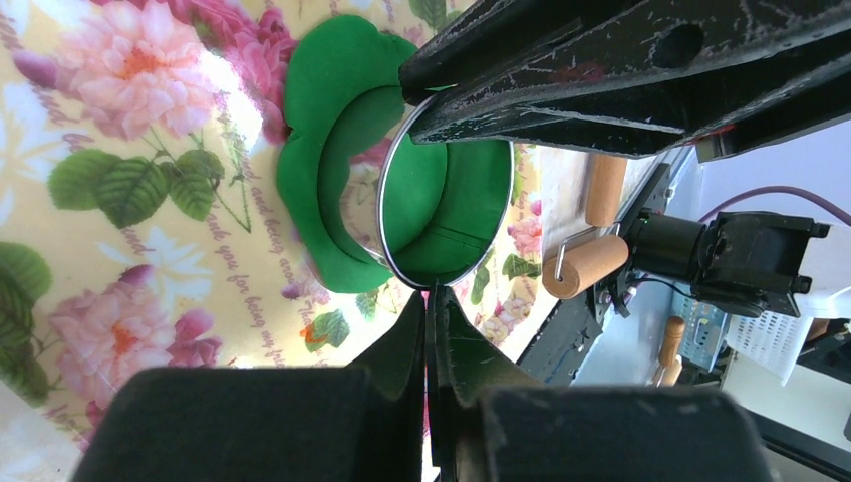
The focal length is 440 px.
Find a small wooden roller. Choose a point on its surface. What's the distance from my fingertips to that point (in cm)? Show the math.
Where the fingertips would meet: at (432, 297), depth ~ 14.9 cm
Small wooden roller: at (592, 260), depth ~ 32.0 cm
Forward = object depth - fingertip depth = 32.0 - 14.9 = 17.1 cm
Right of the fingertips ~ 11.8 cm
Down from the fingertips ~ -0.5 cm
Straight-line distance = sqrt(forward**2 + right**2 + down**2) = sqrt(17.1**2 + 11.8**2 + (-0.5)**2) = 20.8 cm
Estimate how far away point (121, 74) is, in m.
0.098
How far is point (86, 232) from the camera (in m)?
0.100
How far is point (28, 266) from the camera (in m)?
0.094
